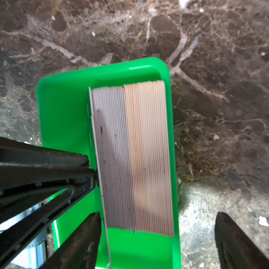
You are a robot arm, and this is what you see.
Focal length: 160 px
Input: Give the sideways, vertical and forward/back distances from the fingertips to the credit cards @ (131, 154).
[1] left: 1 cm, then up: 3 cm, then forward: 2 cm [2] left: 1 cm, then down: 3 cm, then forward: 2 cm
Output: [1] left: 1 cm, then up: 3 cm, then forward: 2 cm
